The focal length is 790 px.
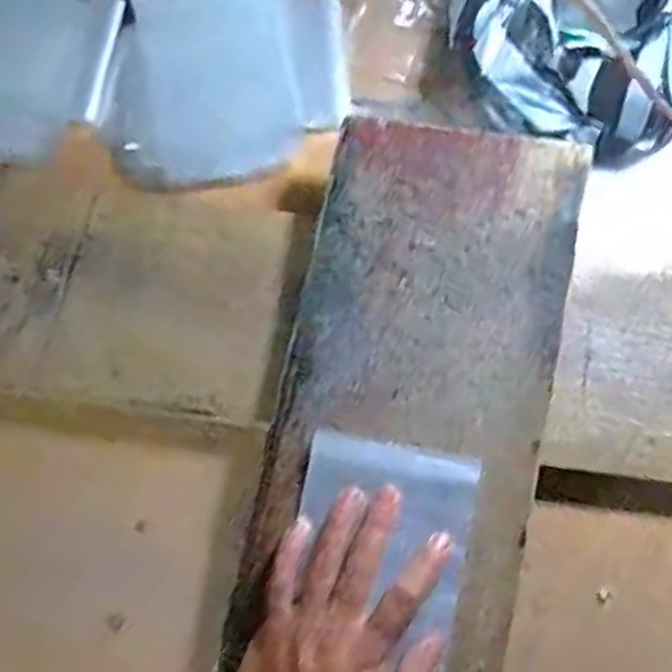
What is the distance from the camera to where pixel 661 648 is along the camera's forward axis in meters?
0.49

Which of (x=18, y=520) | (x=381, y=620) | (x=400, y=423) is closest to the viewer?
(x=381, y=620)

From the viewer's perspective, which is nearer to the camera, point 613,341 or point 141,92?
point 613,341

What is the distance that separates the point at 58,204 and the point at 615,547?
48.7 cm

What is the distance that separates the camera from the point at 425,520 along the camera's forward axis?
0.49 meters

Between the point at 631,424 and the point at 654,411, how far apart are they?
0.75 inches

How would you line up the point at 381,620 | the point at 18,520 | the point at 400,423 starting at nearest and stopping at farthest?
1. the point at 381,620
2. the point at 400,423
3. the point at 18,520

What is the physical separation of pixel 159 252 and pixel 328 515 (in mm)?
243

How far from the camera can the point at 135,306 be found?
1.974 ft

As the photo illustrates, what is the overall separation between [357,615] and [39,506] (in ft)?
0.81

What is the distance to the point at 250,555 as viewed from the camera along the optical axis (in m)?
0.52

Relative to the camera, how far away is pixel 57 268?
0.62 m

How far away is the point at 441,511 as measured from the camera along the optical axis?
49.3 cm

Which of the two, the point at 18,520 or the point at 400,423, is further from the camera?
the point at 18,520

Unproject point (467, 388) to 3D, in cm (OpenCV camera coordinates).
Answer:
(8.9, 3.5, 51.2)

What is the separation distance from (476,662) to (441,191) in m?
0.31

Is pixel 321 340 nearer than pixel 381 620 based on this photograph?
No

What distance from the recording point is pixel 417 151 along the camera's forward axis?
1.814ft

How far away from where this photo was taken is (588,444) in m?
0.51

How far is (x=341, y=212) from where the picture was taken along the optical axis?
0.56 metres

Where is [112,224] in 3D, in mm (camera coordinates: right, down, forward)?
(-166, -84, 635)

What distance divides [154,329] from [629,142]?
378 mm

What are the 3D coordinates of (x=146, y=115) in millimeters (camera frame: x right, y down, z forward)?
(-148, -177, 670)
